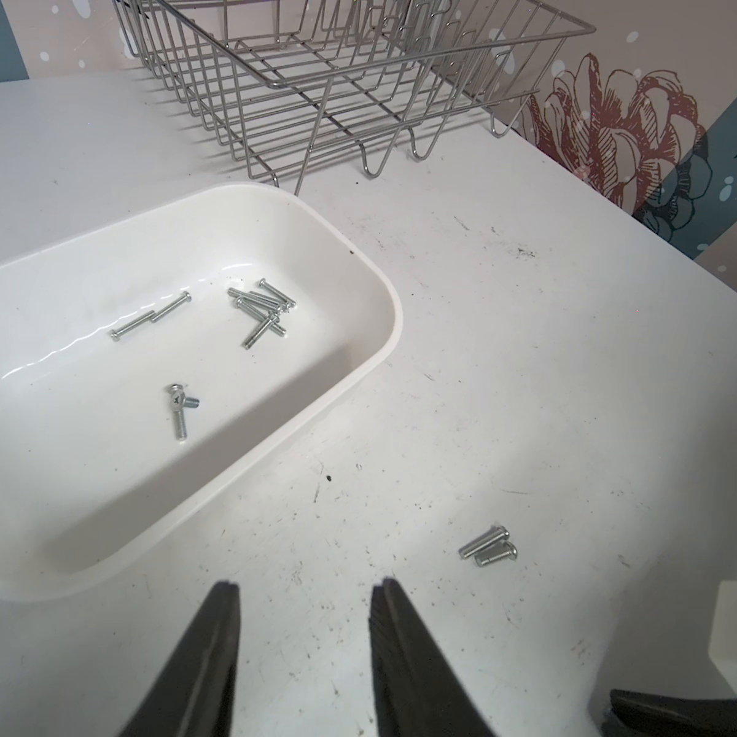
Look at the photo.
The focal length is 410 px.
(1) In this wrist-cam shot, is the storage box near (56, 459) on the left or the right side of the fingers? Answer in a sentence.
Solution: That's left.
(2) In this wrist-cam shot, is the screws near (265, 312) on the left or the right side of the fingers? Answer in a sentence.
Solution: That's left.
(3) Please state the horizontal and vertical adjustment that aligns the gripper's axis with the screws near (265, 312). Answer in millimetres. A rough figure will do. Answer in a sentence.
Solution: The alignment correction needed for the screws near (265, 312) in the tool frame is 32 mm left and 23 mm down.
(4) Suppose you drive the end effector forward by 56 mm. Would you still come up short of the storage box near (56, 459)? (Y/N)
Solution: Y
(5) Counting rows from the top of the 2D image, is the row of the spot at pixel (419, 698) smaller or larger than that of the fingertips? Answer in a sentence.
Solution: The row number is larger for the spot at pixel (419, 698).
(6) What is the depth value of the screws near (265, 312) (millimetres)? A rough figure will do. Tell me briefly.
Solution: 312 mm, roughly.
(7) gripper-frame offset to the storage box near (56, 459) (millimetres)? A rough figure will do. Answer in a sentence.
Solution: Move 139 mm left, 62 mm down and 120 mm forward.
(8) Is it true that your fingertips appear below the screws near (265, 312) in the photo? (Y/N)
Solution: Y.
